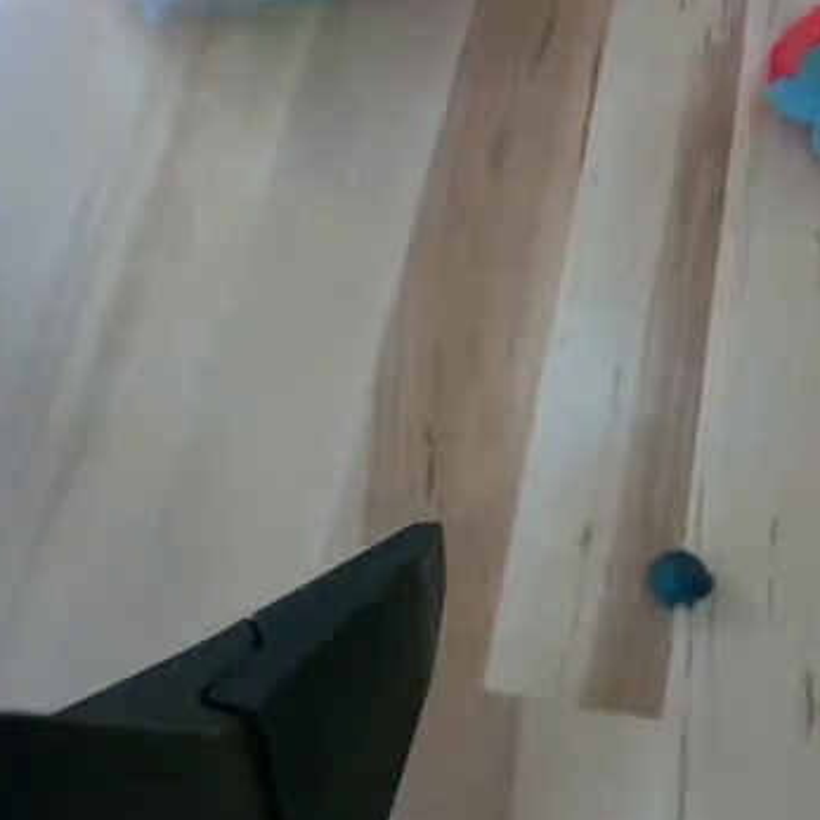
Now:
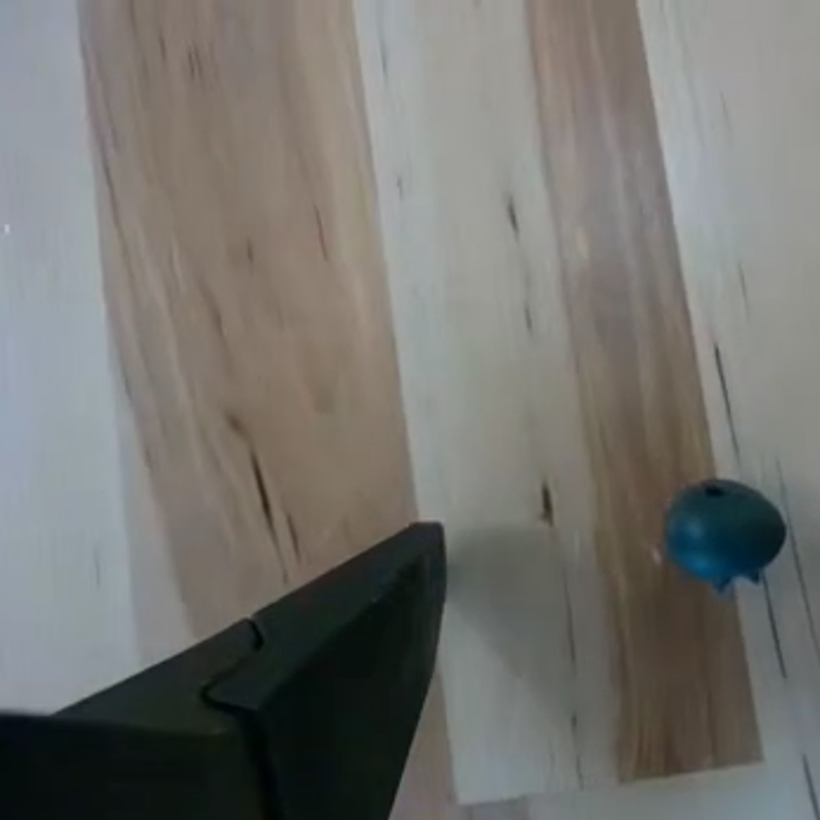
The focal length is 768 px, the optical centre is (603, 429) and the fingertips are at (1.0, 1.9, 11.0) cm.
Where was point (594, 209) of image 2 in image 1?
[661, 389]
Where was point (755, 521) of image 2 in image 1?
[698, 575]
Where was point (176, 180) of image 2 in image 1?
[444, 292]
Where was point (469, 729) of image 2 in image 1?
[502, 645]
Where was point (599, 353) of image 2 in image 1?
[640, 465]
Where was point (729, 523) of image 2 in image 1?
[685, 571]
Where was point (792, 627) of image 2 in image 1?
[699, 646]
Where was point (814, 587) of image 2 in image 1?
[717, 627]
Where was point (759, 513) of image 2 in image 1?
[702, 573]
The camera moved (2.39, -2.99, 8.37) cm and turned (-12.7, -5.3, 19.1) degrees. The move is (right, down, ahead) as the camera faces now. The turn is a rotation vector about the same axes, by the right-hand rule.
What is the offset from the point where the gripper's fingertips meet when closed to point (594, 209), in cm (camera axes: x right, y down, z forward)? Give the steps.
Match in image 1: (661, 389)
Lens distortion: small
Corrected for the turn = (661, 389) rotated by (12.7, 5.3, -19.1) degrees = (689, 185)
Shift in x = 689 − 594 = 95 px
Pixels from centre = 689 − 603 = 86 px
Depth = (focal length × move right − pixels from centre × move ahead) ÷ shift = (768 × 2.39 − 86 × 8.37) ÷ 95 = (1835.52 − 719.82) ÷ 95 = 1115.7 ÷ 95 = 11.7 cm
Right of the camera = (x − centre x) × depth ÷ focal length = (594 − 603) × 11.7 ÷ 768 = -0.1 cm
Down from the camera = (y − centre y) × depth ÷ focal length = (209 − 429) × 11.7 ÷ 768 = -3.4 cm
From the fingertips = (right, down, depth) − fingertips = (-0.1, -3.4, 11.7) − (1.0, 1.9, 11.0) = (-1.1, -5.3, 0.7) cm
Is that point where the fingertips would close? no
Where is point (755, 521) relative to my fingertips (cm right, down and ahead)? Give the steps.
Match in image 1: (698, 575)
Lens distortion: small
Corrected for the turn = (698, 575) rotated by (12.7, 5.3, -19.1) degrees = (783, 356)
Shift in y = 356 − 521 = -165 px
Pixels from centre = 356 − 429 = -73 px
Depth = (focal length × move down − pixels from centre × move ahead) ÷ shift = (768 × (-2.99) − (-73) × 8.37) ÷ (-165) = (-2296.32 − (-611.01)) ÷ (-165) = -1685.31 ÷ (-165) = 10.2 cm
Right of the camera = (x − centre x) × depth ÷ focal length = (755 − 603) × 10.2 ÷ 768 = 2.0 cm
Down from the camera = (y − centre y) × depth ÷ focal length = (521 − 429) × 10.2 ÷ 768 = 1.2 cm
From the fingertips = (right, down, depth) − fingertips = (2.0, 1.2, 10.2) − (1.0, 1.9, 11.0) = (1.0, -0.7, -0.8) cm
Is that point where the fingertips would close? yes
